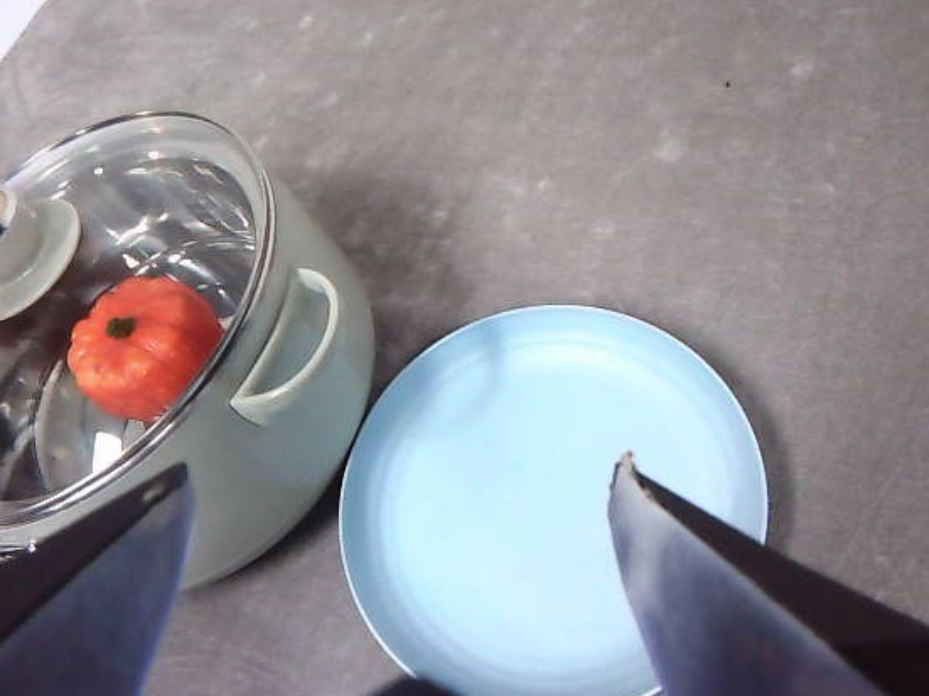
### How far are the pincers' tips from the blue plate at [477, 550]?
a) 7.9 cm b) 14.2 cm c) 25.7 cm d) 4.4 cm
c

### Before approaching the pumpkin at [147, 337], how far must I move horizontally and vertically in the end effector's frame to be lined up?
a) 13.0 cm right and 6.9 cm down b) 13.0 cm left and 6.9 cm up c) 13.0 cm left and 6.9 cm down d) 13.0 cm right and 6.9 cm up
c

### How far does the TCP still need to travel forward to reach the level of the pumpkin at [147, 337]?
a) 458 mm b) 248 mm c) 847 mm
b

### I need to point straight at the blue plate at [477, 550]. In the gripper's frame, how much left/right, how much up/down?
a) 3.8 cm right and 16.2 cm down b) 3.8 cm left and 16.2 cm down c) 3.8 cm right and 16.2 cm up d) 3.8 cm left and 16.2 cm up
a

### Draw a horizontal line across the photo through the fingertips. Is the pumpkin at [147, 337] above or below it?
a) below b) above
b

